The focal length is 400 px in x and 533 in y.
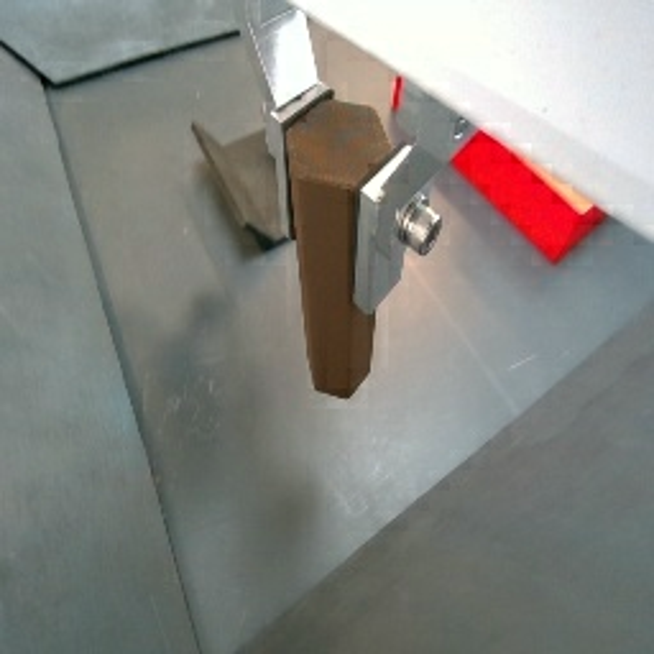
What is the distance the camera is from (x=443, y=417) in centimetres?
30.1

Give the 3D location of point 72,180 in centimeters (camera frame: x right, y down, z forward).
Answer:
(-25.0, -11.1, 39.9)

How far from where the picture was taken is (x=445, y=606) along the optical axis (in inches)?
7.51

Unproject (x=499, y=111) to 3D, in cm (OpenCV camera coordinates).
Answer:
(3.1, -2.8, 6.9)

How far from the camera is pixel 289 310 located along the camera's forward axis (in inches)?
13.35

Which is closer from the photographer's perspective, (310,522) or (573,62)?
(573,62)

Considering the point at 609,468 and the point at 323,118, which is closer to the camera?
the point at 323,118

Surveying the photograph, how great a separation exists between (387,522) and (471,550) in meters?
0.066

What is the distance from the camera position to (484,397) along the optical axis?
30.9cm

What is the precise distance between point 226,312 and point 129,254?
0.105 m

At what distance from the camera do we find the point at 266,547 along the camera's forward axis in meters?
0.256

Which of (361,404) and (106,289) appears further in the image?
(106,289)

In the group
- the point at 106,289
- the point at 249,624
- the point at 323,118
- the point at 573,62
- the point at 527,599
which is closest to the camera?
the point at 573,62

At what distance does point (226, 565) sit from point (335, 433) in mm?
99

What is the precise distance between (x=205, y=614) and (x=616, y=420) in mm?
268

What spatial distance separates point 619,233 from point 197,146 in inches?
17.31

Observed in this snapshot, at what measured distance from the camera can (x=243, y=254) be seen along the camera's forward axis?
1.197ft

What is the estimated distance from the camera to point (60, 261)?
1.025 ft

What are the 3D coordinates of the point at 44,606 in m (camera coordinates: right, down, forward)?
(-0.128, 0.098, 0.184)

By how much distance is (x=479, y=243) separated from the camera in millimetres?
381

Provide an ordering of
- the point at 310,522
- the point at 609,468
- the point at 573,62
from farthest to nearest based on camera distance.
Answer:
1. the point at 310,522
2. the point at 609,468
3. the point at 573,62

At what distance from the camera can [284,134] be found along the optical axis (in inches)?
5.14

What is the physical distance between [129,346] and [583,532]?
0.314 m
